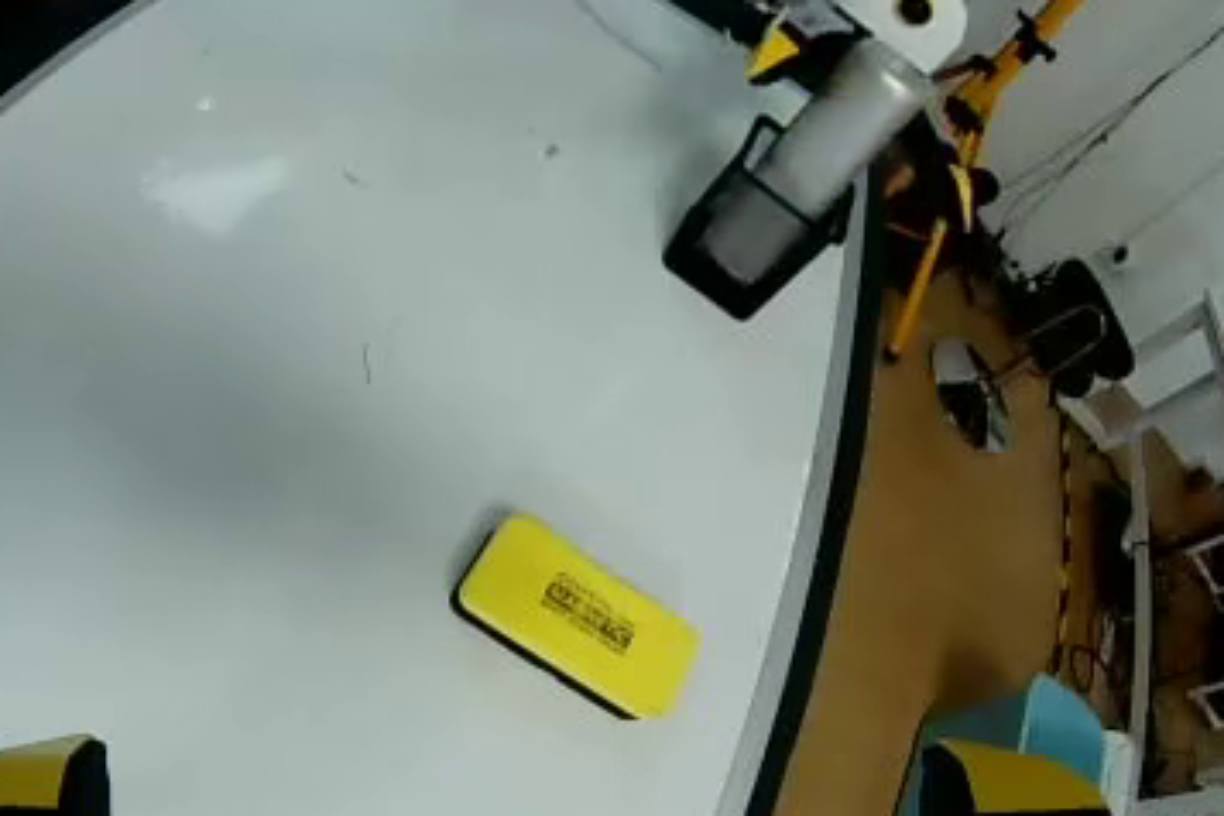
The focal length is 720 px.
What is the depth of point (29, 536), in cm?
26.6
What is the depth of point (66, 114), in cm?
35.4
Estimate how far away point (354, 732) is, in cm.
28.5
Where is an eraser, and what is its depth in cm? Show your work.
Location: (574, 618)
Edge pixels: (547, 670), (613, 574)
Span in pixels = √((613 − 547)² + (670 − 574)²) = 116 px
Physical span ≈ 5.3 cm
Distance = focal length × physical span ÷ span in pixels = 720 × 5.3 ÷ 116 = 32.9 cm
